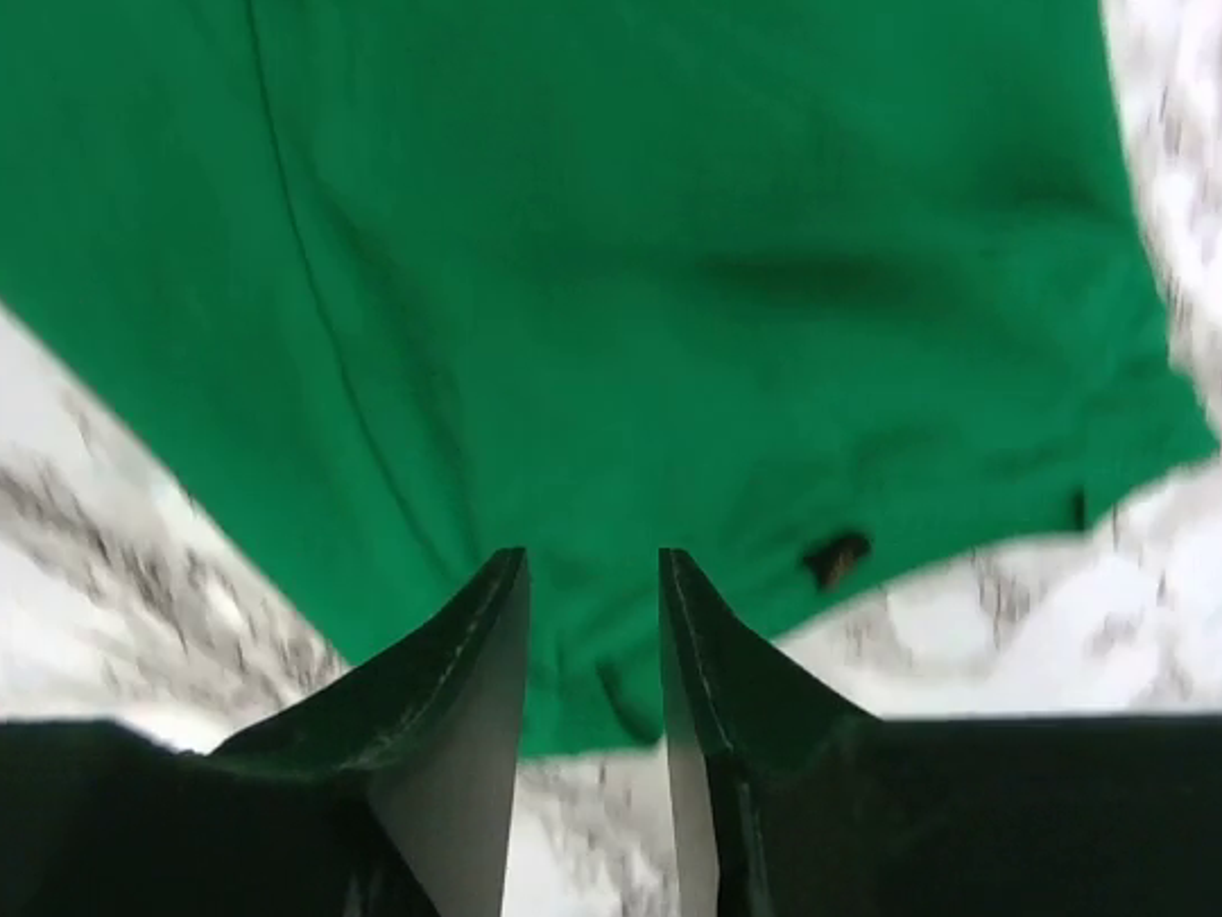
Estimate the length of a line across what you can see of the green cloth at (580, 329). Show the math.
Physical span ~ 24.6 cm
Endpoints: (32, 329), (1164, 329)
Apparent span = 1164 - 32 = 1132 px
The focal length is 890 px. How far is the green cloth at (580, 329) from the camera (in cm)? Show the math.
Distance = focal length * physical span / apparent span = 890 * 24.6 / 1132 = 19.3 cm
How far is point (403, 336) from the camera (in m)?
0.182
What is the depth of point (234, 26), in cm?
14.6
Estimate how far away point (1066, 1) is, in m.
0.163
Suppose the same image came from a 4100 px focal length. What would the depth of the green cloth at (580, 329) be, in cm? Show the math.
Distance = focal length * physical span / apparent span = 4100 * 24.6 / 1132 = 89.1 cm
